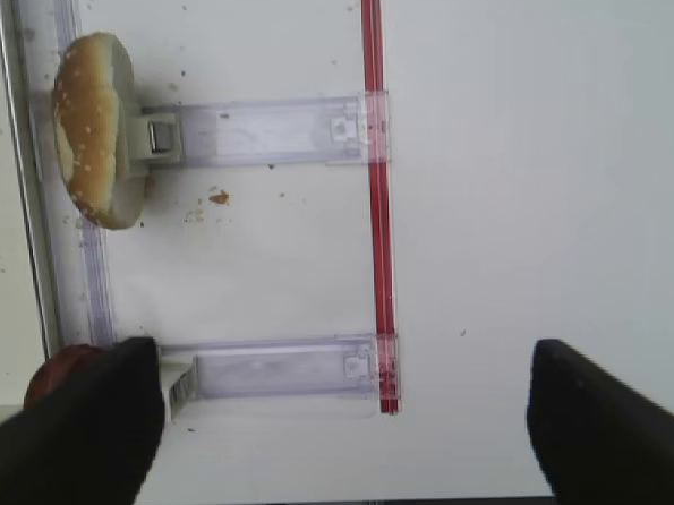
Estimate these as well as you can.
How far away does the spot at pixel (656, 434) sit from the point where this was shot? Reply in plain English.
I'd estimate 8.2 cm.
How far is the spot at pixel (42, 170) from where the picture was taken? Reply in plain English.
Roughly 31.2 cm.
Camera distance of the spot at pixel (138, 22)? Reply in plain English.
Its depth is about 29.5 cm.
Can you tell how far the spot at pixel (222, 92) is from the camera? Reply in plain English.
Close to 29.9 cm.
